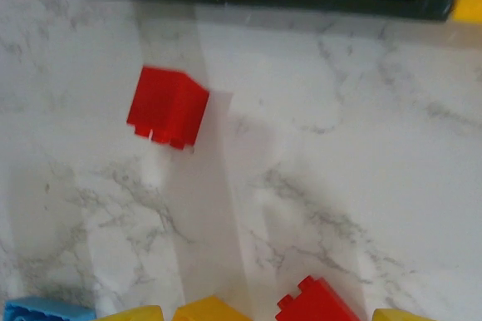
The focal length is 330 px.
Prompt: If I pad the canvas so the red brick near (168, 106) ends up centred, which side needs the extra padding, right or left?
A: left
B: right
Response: A

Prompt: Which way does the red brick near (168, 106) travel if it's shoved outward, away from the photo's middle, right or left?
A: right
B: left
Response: B

